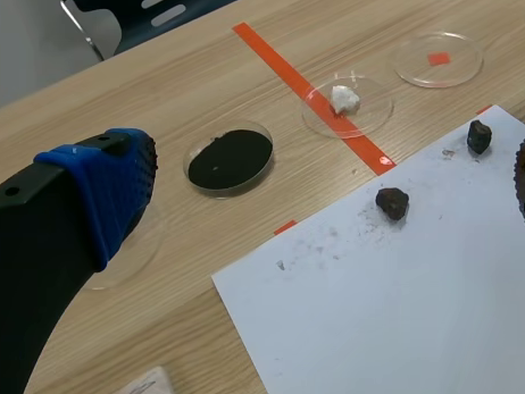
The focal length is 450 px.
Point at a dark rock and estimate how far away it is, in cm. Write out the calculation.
Location: (391, 199)
Endpoints: (376, 195), (406, 210)
Size in the image = √((406 - 376)² + (210 - 195)²) = 34 px
Real size ≈ 2.5 cm
Distance = focal length × real size / size in the image = 450 × 2.5 / 34 = 33.1 cm
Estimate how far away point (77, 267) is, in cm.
8.8
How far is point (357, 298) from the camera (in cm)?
31.6
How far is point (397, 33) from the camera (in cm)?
52.7
